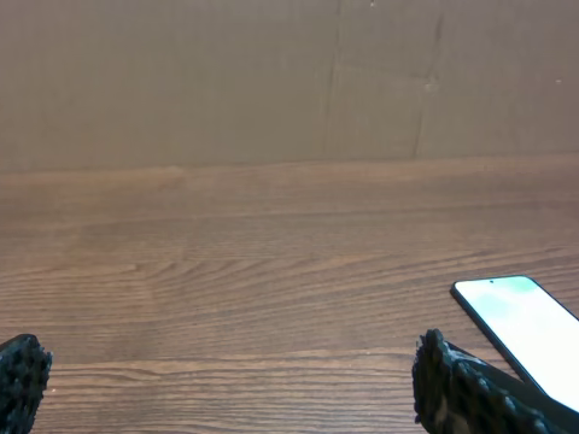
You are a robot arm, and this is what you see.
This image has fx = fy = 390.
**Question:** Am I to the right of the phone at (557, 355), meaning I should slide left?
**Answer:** no

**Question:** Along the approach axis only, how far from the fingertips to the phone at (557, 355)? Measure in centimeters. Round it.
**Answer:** Close to 14 cm.

